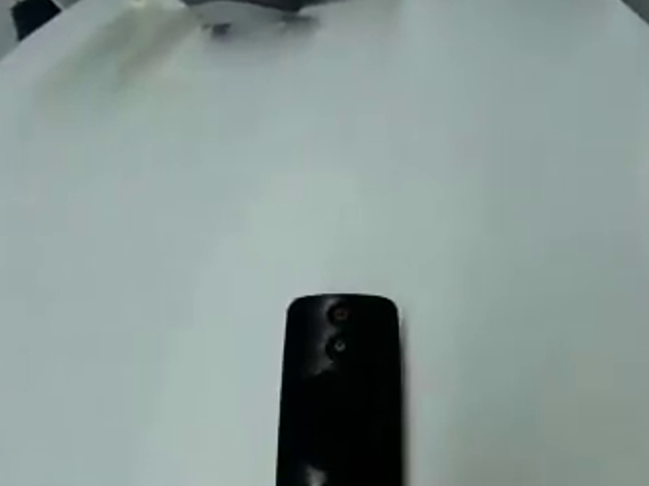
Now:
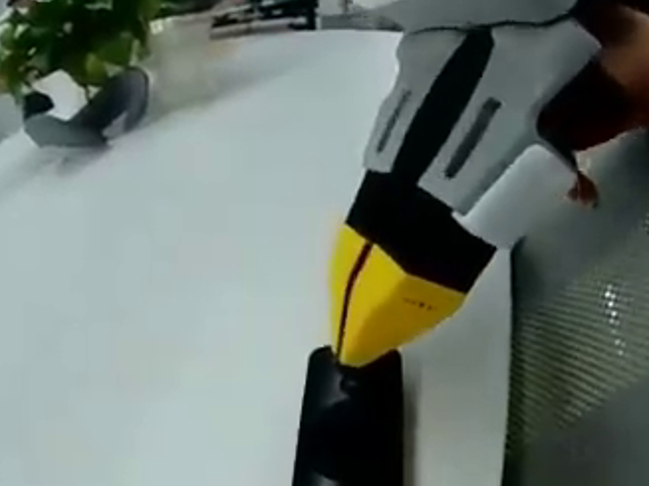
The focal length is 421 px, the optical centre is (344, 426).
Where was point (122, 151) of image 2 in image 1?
[362, 34]
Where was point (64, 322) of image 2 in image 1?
[616, 348]
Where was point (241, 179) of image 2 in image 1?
[637, 150]
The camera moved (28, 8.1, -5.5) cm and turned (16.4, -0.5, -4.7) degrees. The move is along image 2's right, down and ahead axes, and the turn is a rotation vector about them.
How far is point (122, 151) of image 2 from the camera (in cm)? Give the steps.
Match in image 1: (362, 34)
Lens distortion: too large to triangulate
Estimated depth ≈ 33.9 cm
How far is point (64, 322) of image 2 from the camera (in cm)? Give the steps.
Match in image 1: (616, 348)
Lens distortion: too large to triangulate
Estimated depth ≈ 20.2 cm
